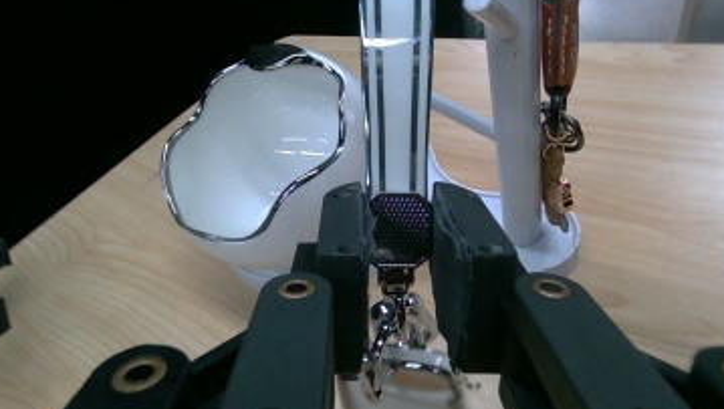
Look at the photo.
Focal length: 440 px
**What distance is pixel (571,107) from the camera at?
A) 12.6 inches
B) 7.1 inches**
A) 12.6 inches

**If I'm looking through this camera, how far away is pixel (563,47)?
A) 9.1 inches
B) 4.2 inches
C) 6.2 inches
D) 13.3 inches**
C) 6.2 inches

**From where this photo was taken, how far away is pixel (77,303)?
A) 2.9 inches
B) 6.1 inches
C) 1.4 inches
D) 12.8 inches**
D) 12.8 inches

**Roughly how much farther back than pixel (392,238) is pixel (325,138)?
A) 4.5 inches
B) 1.8 inches
C) 7.3 inches
D) 2.8 inches**
C) 7.3 inches

**What's the depth to pixel (553,39)?
A) 1.2 inches
B) 6.2 inches
C) 2.0 inches
D) 3.6 inches**
B) 6.2 inches

**Judging from the image, how far is pixel (553,39) from pixel (392,238)?
A) 4.3 inches
B) 2.0 inches**
A) 4.3 inches

**Estimate the distance between the camera and pixel (499,81).
A) 6.8 inches
B) 3.3 inches**
A) 6.8 inches

